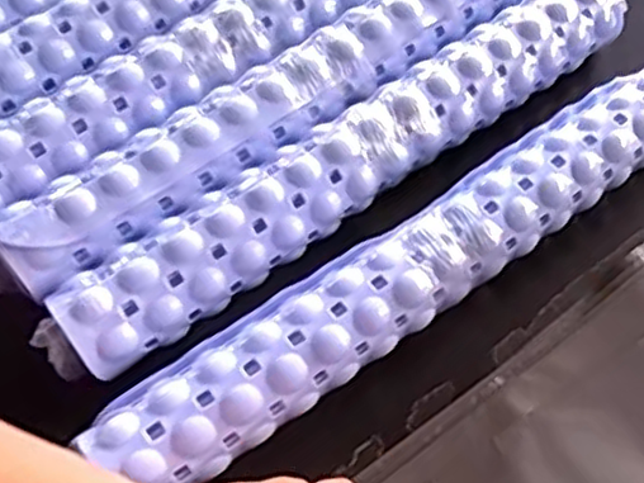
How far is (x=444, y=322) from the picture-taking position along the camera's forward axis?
0.569m

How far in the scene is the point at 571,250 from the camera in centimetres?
57.5

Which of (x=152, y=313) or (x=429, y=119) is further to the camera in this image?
(x=429, y=119)

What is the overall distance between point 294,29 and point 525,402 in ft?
1.027

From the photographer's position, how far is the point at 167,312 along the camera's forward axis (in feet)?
1.740

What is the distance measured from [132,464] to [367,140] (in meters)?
0.241

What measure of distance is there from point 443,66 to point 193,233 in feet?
0.675

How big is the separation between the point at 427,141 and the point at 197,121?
15.4 centimetres

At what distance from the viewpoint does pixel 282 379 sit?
1.614ft

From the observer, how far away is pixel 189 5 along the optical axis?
0.645m

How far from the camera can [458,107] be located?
0.586 metres

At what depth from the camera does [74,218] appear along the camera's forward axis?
0.543 metres

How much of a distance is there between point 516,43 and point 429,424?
27.4cm

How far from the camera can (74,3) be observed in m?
0.628

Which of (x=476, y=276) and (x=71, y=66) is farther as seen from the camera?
(x=71, y=66)

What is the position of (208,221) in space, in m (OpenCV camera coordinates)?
(-0.069, -0.013, 0.544)

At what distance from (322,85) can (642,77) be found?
22.7 centimetres

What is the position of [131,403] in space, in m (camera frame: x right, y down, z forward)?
(-0.105, 0.090, 0.501)

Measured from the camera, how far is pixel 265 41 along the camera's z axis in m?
0.627

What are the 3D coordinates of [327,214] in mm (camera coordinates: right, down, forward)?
(4, -17, 563)

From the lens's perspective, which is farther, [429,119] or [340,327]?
[429,119]
